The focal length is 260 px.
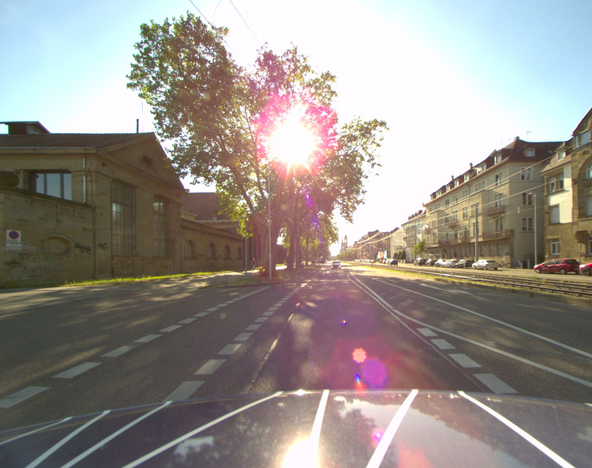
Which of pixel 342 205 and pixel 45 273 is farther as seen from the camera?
pixel 342 205

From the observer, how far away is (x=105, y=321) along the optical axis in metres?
7.22

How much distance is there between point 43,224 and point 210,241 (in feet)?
61.7

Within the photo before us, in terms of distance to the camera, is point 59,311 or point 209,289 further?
point 209,289

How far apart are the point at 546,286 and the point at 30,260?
25930mm

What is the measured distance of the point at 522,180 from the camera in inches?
1370

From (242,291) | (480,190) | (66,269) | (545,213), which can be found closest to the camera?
(242,291)

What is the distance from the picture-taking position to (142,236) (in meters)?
21.5

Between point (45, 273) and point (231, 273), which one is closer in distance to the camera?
point (45, 273)

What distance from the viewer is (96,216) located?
17.7 meters

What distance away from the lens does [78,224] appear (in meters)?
16.7

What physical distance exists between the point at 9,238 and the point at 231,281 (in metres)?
10.4

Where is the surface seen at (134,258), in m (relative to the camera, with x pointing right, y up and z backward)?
(-11.40, -1.87, -20.42)

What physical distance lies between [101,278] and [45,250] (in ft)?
10.7

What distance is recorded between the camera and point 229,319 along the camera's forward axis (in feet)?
24.2

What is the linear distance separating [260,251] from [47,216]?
42.1 metres

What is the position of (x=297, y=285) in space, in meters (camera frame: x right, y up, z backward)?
(0.22, -3.44, -17.18)

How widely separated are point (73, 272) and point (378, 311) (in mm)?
17114

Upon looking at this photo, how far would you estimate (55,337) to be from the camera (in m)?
5.94

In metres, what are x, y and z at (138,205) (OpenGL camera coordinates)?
(-11.53, 2.02, -21.53)

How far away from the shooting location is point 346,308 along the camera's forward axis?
8.00 m

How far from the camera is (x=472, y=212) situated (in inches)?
1700

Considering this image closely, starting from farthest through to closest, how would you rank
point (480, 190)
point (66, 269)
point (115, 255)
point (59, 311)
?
point (480, 190), point (115, 255), point (66, 269), point (59, 311)
